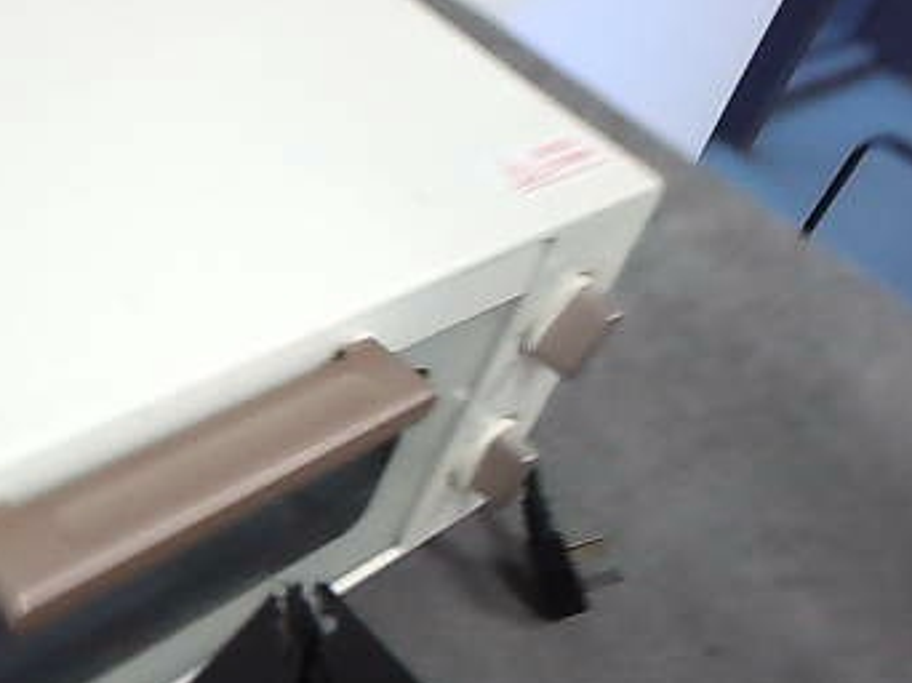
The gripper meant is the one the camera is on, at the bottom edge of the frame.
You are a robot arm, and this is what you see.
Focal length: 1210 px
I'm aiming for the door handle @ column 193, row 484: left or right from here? Left.
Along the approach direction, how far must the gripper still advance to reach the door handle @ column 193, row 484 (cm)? 16.3 cm.
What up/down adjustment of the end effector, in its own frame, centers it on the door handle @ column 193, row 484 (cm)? 5.6 cm down.
